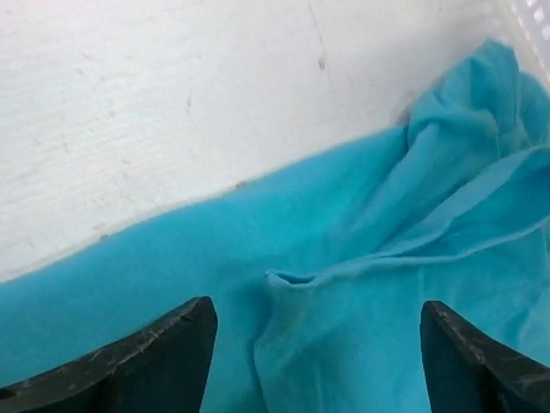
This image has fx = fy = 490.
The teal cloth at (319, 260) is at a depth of 193 millimeters.
